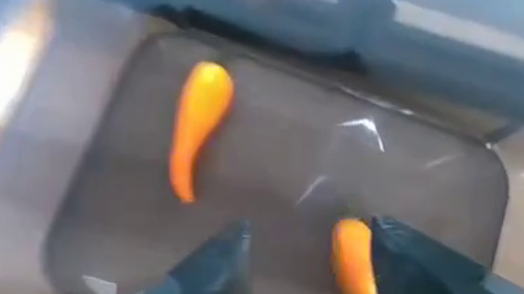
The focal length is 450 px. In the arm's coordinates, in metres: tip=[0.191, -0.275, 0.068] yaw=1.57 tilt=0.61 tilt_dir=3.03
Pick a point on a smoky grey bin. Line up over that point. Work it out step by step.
Smoky grey bin: pixel (283, 185)
Where the gripper would land: (289, 249)
Gap right in the image: about -0.003 m
Gap up in the image: about 0.026 m
Image right, in the arm's axes = (cos(yaw), sin(yaw)) = (cos(1.57), sin(1.57)) = (0.001, 1.000)
Image up, in the arm's axes = (-sin(yaw), cos(yaw)) = (-1.000, 0.001)
Move = gap right * image right + gap up * image up = -0.003 * (0.001, 1.000) + 0.026 * (-1.000, 0.001) = (-0.026, -0.003) m
Target = tip + move = (0.191, -0.275) + (-0.026, -0.003) = (0.165, -0.278) m
Length of the move = sqrt((-0.026)^2 + (-0.003)^2) = 0.026 m
Lined up already (within 0.02 m)? 0.026 >= 0.02, so no
